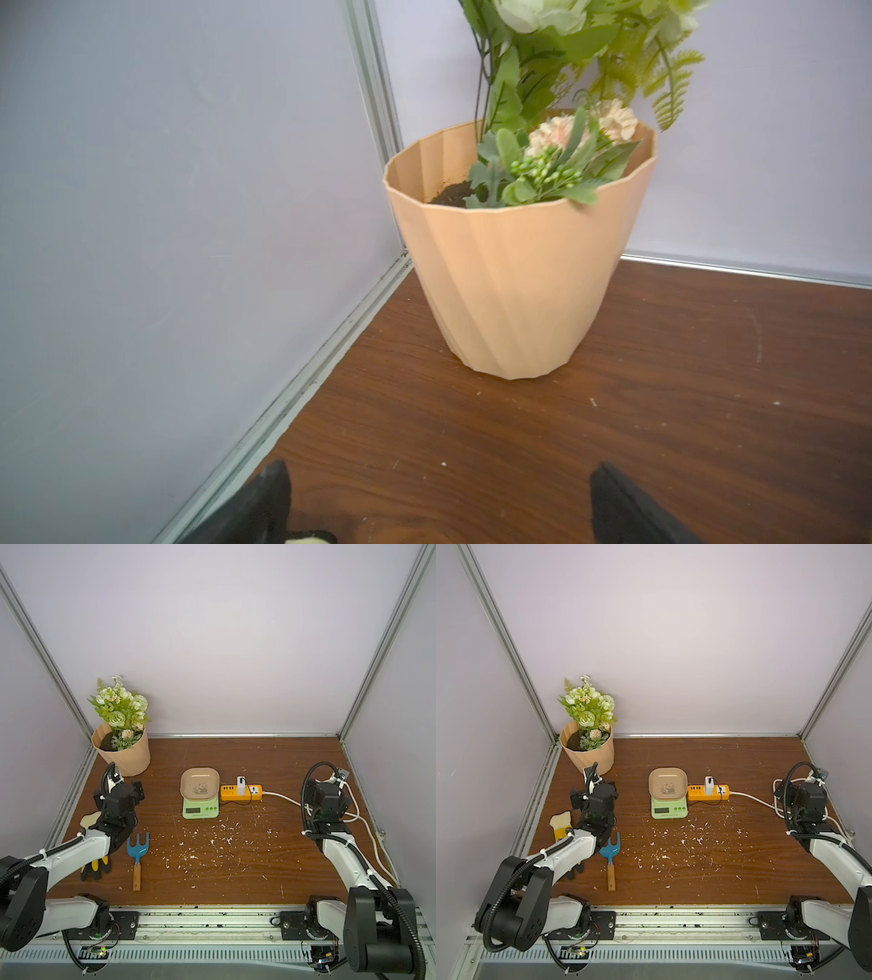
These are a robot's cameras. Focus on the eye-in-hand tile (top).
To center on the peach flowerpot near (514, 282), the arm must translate right.
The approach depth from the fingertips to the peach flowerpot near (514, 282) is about 119 mm.
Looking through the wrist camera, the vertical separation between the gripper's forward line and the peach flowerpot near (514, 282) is 5 mm up.
